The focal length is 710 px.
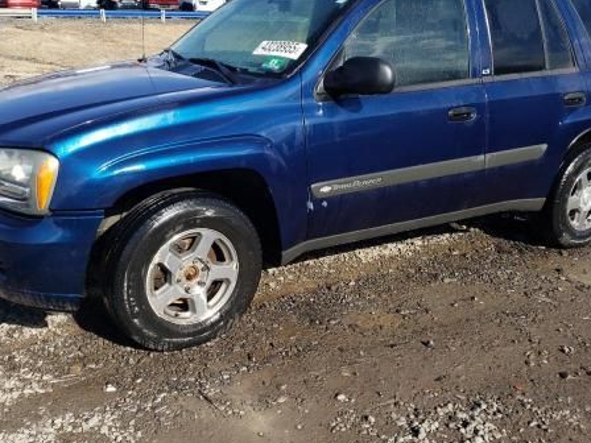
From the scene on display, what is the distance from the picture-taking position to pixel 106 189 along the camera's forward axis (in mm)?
3141

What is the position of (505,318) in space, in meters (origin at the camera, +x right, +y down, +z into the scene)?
(1.20, 0.55, 4.08)

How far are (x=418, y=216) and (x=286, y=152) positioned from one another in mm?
1104

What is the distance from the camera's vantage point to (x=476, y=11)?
14.0 ft

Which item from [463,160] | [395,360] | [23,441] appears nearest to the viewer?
[23,441]

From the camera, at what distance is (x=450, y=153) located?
4.18m

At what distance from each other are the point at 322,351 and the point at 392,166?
1092 mm

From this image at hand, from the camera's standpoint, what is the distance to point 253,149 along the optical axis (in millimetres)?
3446

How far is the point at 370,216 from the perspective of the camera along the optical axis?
158 inches

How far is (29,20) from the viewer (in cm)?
2740

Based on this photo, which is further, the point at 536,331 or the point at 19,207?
the point at 536,331

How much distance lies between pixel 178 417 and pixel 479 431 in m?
1.26

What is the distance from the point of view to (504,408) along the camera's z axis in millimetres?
3190

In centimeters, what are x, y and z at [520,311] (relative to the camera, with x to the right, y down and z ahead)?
(131, 52, 417)

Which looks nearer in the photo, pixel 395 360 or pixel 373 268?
pixel 395 360

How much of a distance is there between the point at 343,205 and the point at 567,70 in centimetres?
198

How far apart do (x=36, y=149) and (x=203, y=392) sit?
4.29 ft

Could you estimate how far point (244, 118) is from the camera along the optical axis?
344 centimetres

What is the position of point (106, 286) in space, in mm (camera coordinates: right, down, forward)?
(-883, 303, 3339)

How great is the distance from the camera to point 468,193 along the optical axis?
173 inches

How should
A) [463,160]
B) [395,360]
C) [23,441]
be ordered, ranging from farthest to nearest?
[463,160] → [395,360] → [23,441]

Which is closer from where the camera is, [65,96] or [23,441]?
[23,441]

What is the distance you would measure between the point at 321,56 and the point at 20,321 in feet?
6.93
